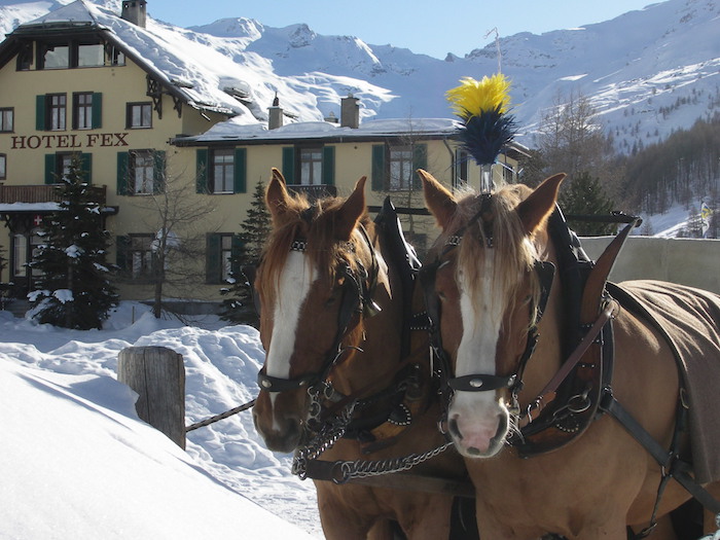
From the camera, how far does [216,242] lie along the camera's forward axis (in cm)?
2762

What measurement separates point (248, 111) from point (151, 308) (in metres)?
9.32

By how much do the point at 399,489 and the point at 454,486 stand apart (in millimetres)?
244

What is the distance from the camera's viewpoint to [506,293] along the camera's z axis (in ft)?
8.07

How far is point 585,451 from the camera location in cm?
274

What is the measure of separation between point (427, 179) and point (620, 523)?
1422mm

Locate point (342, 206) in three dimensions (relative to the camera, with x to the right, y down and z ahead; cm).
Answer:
(-7, -26, 315)

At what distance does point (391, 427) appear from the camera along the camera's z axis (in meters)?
3.31

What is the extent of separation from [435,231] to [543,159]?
12.2 m

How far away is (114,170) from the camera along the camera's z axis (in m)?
28.5

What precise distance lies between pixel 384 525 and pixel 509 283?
147 centimetres

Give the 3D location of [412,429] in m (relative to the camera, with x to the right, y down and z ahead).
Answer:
(0.23, 0.70, 3.42)

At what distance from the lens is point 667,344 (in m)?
3.10

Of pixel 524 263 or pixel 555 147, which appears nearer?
pixel 524 263

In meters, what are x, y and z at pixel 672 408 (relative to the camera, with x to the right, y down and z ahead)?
(1.22, 0.54, 3.03)

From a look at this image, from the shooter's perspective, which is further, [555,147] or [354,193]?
[555,147]

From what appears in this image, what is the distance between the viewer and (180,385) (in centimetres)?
471

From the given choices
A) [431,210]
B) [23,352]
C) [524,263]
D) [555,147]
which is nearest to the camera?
[524,263]

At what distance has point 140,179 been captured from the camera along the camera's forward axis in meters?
28.2

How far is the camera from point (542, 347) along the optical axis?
2719 millimetres

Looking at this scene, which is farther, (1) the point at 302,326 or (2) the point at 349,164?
(2) the point at 349,164

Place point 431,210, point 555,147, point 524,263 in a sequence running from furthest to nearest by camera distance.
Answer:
point 555,147 → point 431,210 → point 524,263

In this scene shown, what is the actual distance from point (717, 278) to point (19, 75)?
94.3 ft
